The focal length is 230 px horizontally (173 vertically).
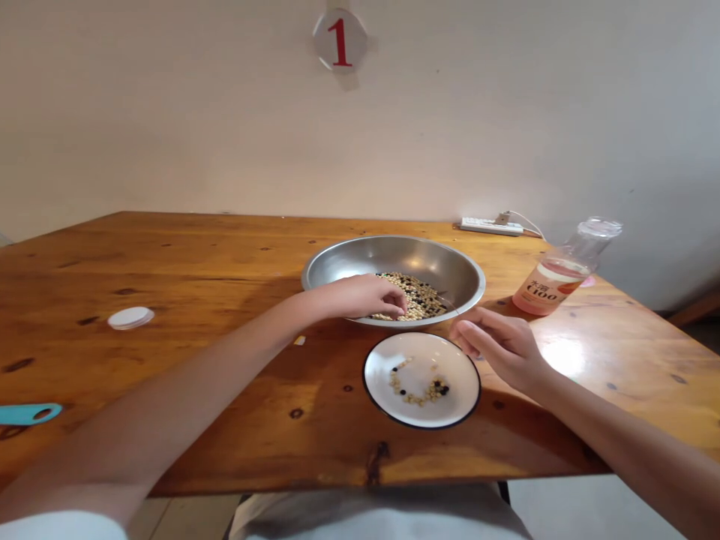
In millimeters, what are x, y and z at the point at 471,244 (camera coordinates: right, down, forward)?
(285, -86, 564)

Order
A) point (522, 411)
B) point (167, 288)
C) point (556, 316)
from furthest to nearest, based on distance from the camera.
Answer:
point (167, 288) → point (556, 316) → point (522, 411)

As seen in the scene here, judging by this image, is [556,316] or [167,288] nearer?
[556,316]

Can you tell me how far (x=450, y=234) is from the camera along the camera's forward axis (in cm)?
60.6

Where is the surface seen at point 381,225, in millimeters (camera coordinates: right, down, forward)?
(65, -170, 663)

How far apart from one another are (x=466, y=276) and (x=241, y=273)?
0.390m

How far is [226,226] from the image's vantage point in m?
0.653

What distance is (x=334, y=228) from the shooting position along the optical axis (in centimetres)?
64.5

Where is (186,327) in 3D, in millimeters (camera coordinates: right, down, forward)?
(-224, 101, 343)

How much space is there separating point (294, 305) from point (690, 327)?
1.914m

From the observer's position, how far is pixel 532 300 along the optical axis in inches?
12.86

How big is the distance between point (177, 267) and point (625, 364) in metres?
0.721

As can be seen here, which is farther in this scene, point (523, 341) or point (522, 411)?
point (522, 411)

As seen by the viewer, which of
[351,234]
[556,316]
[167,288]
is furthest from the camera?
[351,234]

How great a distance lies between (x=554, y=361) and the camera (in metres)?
0.271

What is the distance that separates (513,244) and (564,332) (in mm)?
341

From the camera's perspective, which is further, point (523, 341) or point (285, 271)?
point (285, 271)

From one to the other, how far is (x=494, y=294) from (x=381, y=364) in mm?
268

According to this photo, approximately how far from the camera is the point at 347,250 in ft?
1.292

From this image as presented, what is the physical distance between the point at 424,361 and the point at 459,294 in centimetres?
15.1

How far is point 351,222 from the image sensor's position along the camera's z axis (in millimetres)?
671

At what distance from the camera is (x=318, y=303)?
0.224 meters

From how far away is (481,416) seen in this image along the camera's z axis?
22.0 cm
